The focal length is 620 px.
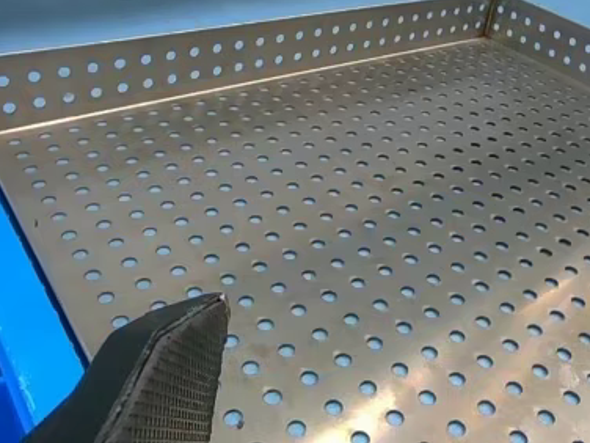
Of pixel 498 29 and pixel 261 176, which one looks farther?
pixel 498 29

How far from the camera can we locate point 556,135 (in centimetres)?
38.5

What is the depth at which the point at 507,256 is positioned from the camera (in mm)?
282

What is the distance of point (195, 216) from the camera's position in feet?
0.966

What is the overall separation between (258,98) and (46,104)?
0.393 ft

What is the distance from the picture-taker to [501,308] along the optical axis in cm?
25.5

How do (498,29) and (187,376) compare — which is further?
(498,29)

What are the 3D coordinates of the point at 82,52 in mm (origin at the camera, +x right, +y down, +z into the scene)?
(-113, -91, 349)

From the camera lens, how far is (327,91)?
0.408 metres

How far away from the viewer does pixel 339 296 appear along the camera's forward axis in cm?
25.6

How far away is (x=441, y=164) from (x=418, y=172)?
19mm

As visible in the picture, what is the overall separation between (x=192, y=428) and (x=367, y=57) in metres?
0.404

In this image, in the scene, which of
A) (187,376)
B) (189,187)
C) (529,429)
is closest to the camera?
(187,376)

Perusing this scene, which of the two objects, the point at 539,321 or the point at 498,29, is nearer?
the point at 539,321

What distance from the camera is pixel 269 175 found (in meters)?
0.326

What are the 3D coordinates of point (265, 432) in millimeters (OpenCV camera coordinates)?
(-9, 69, 204)

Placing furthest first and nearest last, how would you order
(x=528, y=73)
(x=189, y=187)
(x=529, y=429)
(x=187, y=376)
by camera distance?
1. (x=528, y=73)
2. (x=189, y=187)
3. (x=529, y=429)
4. (x=187, y=376)

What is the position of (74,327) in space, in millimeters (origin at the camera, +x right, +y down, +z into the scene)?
(-79, 38, 234)

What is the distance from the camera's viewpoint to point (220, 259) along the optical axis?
27.1 centimetres

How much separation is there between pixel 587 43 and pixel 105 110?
0.339 meters

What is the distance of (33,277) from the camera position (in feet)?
0.579

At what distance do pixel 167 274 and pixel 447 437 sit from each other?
5.08 inches

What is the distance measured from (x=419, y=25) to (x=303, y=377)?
33.4cm
